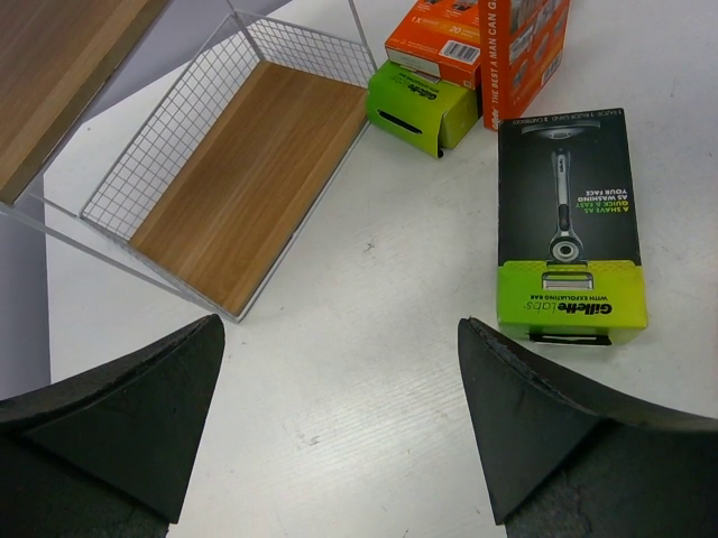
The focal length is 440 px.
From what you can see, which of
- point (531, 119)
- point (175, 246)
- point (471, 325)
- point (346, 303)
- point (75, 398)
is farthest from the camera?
point (175, 246)

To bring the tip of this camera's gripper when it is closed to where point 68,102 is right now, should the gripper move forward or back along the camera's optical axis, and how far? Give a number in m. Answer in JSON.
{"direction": "forward", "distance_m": 0.094}

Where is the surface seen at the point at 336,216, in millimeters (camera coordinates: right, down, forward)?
(-21, -60, 460)

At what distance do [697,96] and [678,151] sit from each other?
59 mm

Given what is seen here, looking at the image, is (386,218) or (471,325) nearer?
(471,325)

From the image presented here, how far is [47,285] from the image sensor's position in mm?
558

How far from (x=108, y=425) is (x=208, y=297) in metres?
0.393

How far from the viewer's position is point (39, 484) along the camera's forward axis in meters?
0.064

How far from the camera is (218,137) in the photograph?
53.9 centimetres

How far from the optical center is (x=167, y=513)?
0.348 ft

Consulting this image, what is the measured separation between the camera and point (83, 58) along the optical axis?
9.97 inches

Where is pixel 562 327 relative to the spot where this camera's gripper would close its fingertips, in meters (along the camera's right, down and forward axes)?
(0.151, 0.021, 0.161)

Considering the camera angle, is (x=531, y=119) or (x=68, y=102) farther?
(x=531, y=119)

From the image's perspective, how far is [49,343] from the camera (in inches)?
20.49

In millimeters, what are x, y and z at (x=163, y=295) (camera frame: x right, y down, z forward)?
(-217, 24, 492)

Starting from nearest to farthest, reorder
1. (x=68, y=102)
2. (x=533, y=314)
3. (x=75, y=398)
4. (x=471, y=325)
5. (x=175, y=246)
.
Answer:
(x=75, y=398) → (x=471, y=325) → (x=68, y=102) → (x=533, y=314) → (x=175, y=246)

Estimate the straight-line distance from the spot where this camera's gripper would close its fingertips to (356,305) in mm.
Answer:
269

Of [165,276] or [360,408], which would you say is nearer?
[360,408]

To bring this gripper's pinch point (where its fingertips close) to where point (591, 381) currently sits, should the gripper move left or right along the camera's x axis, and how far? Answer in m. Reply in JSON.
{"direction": "right", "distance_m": 0.054}

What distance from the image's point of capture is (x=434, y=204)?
431 millimetres

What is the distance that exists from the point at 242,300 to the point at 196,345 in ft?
1.072

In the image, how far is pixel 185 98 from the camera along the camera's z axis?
59.0 cm

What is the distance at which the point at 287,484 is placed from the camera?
0.378 meters

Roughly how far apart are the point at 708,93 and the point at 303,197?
1.262 ft

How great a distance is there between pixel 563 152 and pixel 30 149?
0.363 meters

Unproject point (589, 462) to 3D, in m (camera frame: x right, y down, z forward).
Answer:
(0.035, 0.028, 0.066)

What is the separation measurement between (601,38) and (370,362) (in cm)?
39.6
